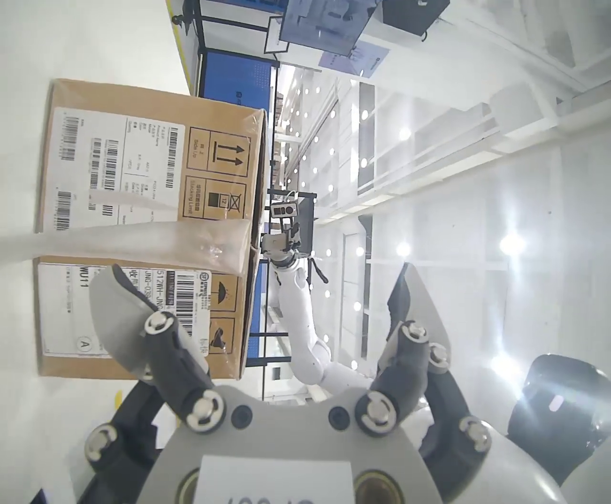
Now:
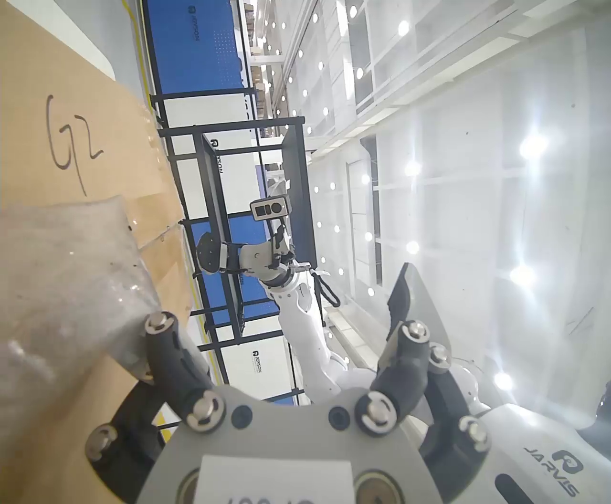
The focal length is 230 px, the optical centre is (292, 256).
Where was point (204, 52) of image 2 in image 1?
hidden
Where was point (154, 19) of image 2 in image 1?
[208, 95]
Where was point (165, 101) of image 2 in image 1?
hidden
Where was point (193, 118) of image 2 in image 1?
hidden
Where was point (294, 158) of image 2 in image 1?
[304, 220]
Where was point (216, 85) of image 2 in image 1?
hidden
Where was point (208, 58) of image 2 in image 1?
hidden
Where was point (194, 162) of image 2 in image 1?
hidden
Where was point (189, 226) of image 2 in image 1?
hidden
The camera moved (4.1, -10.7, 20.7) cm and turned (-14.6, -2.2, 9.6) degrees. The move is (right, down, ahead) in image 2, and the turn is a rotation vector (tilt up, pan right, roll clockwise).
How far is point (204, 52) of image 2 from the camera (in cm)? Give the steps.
In image 1: hidden, so can't triangulate
Depth by eye ≈ 238.5 cm
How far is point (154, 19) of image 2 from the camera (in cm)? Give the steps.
In image 1: (208, 95)
Lens distortion: too large to triangulate
Depth by eye ≈ 220.7 cm
